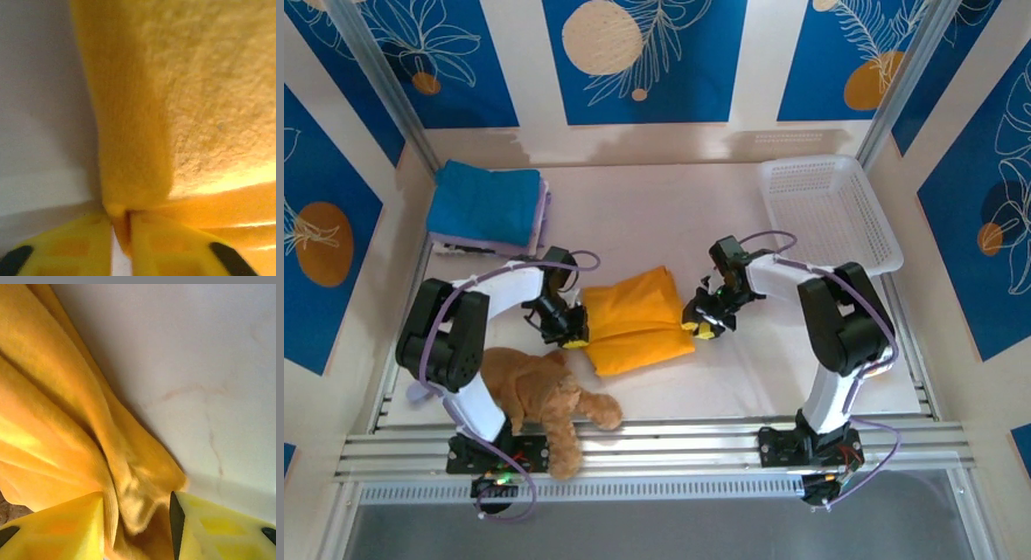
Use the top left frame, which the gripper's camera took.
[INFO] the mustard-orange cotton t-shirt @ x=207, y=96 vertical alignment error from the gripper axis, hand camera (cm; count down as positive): -5
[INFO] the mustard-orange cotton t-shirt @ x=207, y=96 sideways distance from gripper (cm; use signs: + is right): +3
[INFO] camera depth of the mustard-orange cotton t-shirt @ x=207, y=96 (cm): 8
